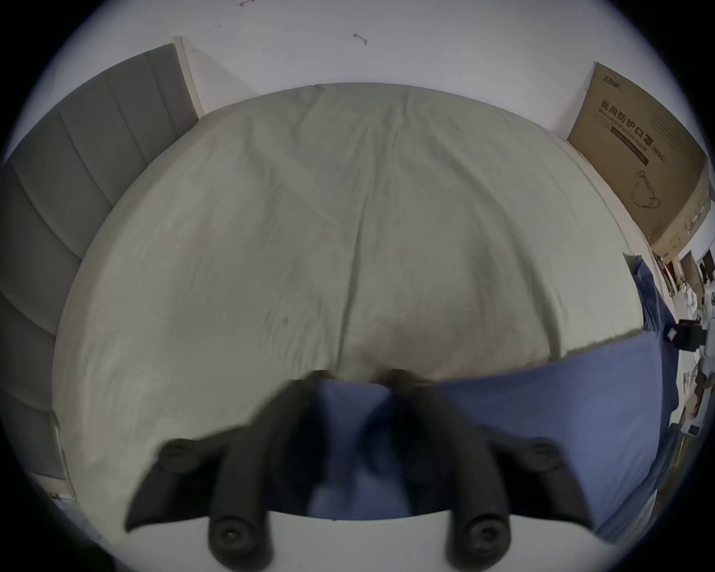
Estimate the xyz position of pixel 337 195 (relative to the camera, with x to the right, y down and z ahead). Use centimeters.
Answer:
(-1.7, -7.6, 16.7)

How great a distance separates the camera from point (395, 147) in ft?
0.693

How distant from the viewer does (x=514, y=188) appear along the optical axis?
7.29 inches

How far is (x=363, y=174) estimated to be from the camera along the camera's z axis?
182mm

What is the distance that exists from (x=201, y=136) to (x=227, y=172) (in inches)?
11.49

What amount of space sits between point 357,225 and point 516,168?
0.258 m

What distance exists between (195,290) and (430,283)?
166mm

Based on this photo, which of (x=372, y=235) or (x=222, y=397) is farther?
(x=372, y=235)

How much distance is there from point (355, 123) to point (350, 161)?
122 mm

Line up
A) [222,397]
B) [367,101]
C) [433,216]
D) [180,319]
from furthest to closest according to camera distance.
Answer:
[367,101] > [433,216] > [180,319] > [222,397]

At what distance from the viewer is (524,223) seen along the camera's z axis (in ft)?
0.518

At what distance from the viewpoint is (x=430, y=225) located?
0.497 feet

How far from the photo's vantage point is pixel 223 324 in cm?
11.7

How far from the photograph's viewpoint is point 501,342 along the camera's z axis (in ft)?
0.358

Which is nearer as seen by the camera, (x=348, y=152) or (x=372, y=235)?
(x=372, y=235)

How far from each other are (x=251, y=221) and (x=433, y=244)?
0.144m

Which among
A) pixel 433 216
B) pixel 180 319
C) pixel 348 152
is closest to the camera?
pixel 180 319

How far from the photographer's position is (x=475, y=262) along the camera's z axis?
13.6cm

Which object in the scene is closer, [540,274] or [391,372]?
[391,372]

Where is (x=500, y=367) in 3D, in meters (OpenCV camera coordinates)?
(0.085, 0.048, 0.103)

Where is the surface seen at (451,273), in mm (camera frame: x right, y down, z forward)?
(62, -8, 132)

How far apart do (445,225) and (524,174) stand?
20.2 centimetres

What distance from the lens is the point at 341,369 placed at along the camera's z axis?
0.347 feet
